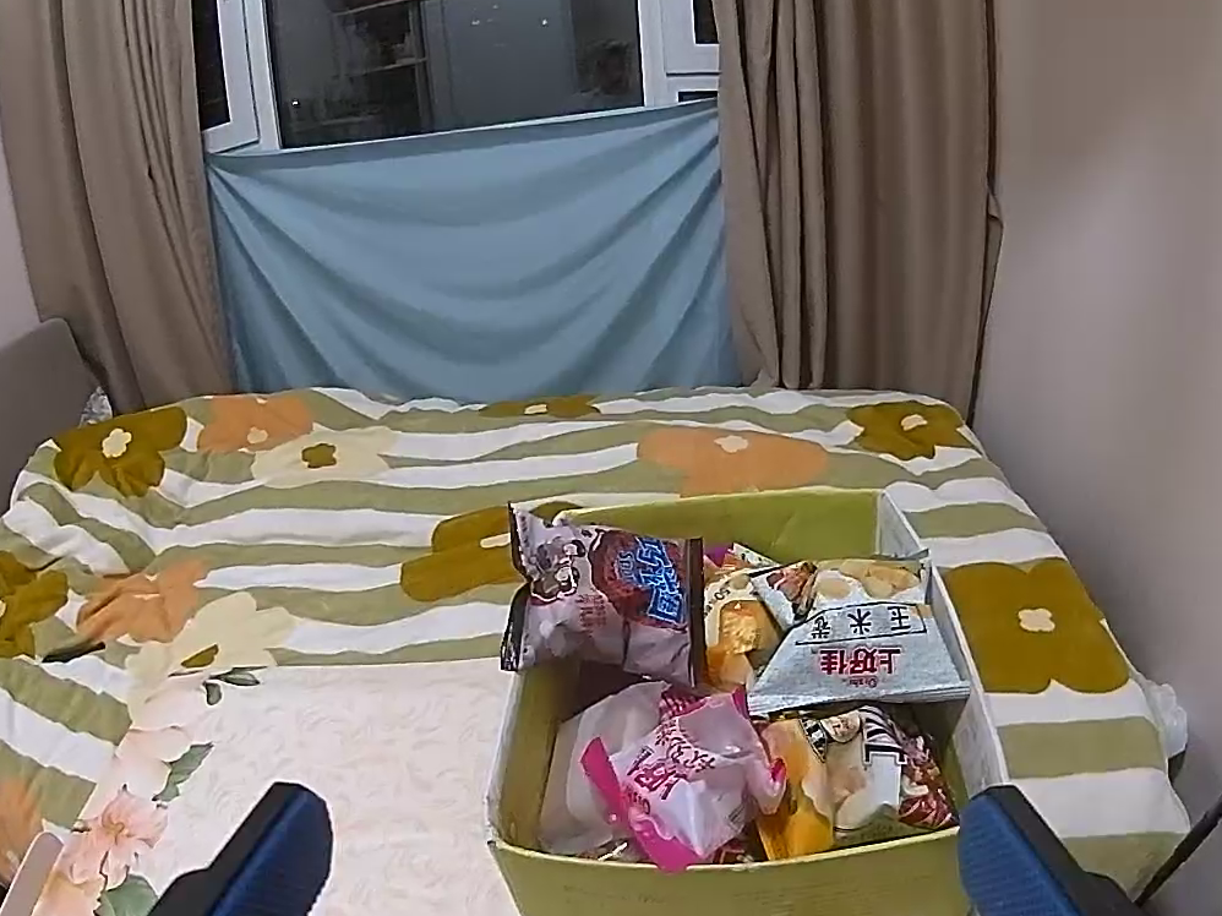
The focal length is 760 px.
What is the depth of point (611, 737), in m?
0.392
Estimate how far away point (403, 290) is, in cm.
158.9
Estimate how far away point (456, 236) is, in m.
1.535
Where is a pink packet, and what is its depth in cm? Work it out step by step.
Position in the image: (694, 780)
Opposite edges: (612, 821), (760, 743)
Apparent size = √((760 - 612)² + (821 - 743)²) = 167 px
Actual size ≈ 7.8 cm
Depth = focal length × actual size / apparent size = 760 × 7.8 / 167 = 35.5 cm
